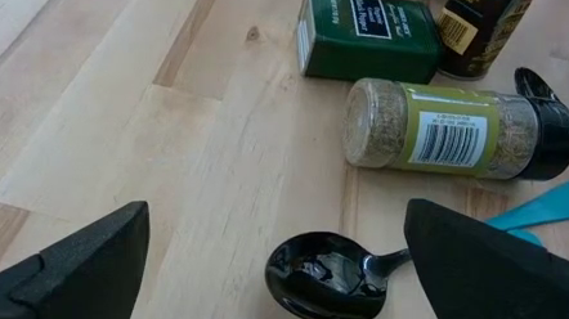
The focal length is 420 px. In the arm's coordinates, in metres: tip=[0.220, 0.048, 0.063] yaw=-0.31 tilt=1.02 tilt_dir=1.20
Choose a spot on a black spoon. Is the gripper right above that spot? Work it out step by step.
Black spoon: pixel (327, 277)
Where the gripper would land: (248, 310)
Error right in the picture ≈ 0.029 m
Error up in the picture ≈ 0.006 m
Picture right, in the arm's axes = (cos(yaw), sin(yaw)) = (cos(-0.31), sin(-0.31)) = (0.952, -0.305)
Picture up, in the arm's axes = (-sin(yaw), cos(yaw)) = (0.305, 0.952)
Move = error right × picture right + error up × picture up = 0.029 × (0.952, -0.305) + 0.006 × (0.305, 0.952) = (0.029, -0.003) m
New position = tip + move = (0.220, 0.048) + (0.029, -0.003) = (0.249, 0.045) m
Length of the move = √(0.029² + (-0.003)²) = 0.029 m
Lined up (within 0.02 m)? 0.029 ≥ 0.02, so no
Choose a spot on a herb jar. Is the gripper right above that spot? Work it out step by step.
Herb jar: pixel (456, 131)
Where the gripper would land: (248, 310)
Error right in the picture ≈ 0.096 m
Error up in the picture ≈ 0.072 m
Picture right, in the arm's axes = (cos(yaw), sin(yaw)) = (cos(-0.31), sin(-0.31)) = (0.952, -0.305)
Picture up, in the arm's axes = (-sin(yaw), cos(yaw)) = (0.305, 0.952)
Move = error right × picture right + error up × picture up = 0.096 × (0.952, -0.305) + 0.072 × (0.305, 0.952) = (0.113, 0.039) m
New position = tip + move = (0.220, 0.048) + (0.113, 0.039) = (0.333, 0.087) m
Length of the move = √(0.113² + 0.039²) = 0.120 m
Lined up (within 0.02 m)? 0.120 ≥ 0.02, so no
